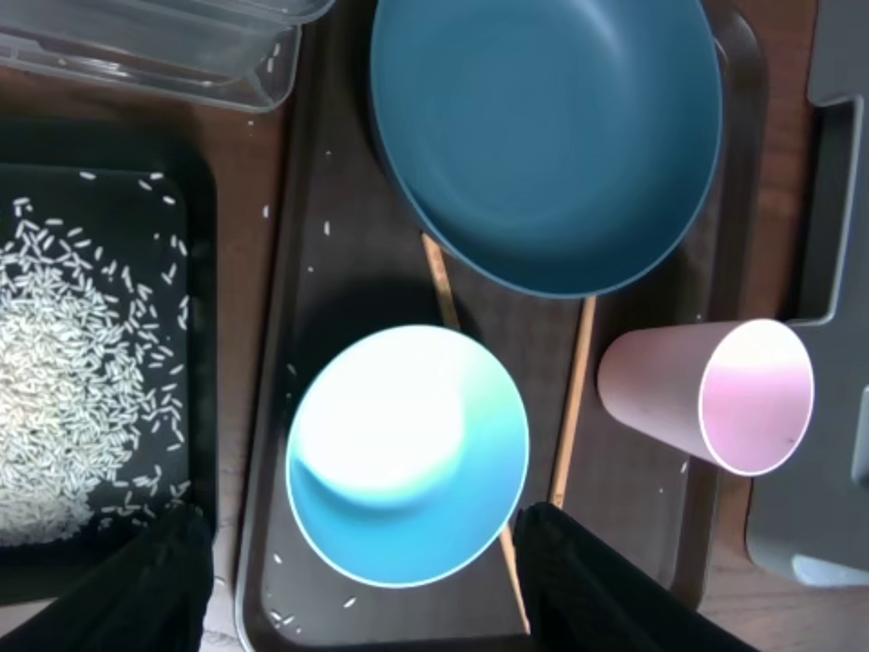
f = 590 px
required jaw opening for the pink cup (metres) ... 0.065
